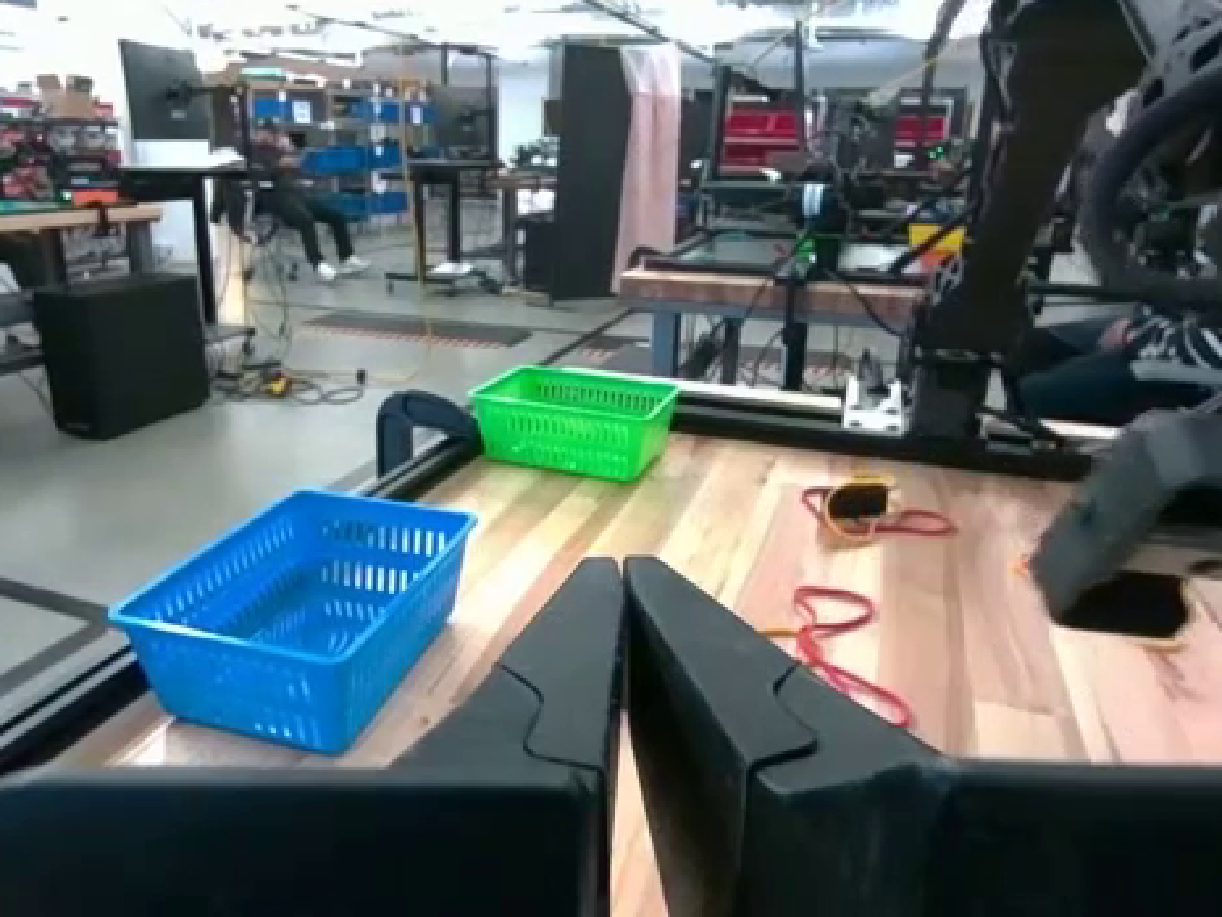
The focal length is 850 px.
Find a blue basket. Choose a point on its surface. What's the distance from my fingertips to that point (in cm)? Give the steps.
Where the fingertips would meet: pixel (628, 600), depth ≈ 11.0 cm
Blue basket: pixel (319, 624), depth ≈ 45.6 cm
Forward = object depth - fingertip depth = 45.6 - 11.0 = 34.6 cm
Right of the fingertips ≈ -13.4 cm
Down from the fingertips ≈ 7.3 cm
Distance = sqrt(forward^2 + right^2 + down^2) = sqrt(34.6^2 + (-13.4)^2 + 7.3^2) = 37.8 cm
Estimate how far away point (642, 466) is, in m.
0.670
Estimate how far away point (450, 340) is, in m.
4.844
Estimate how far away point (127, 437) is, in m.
3.276
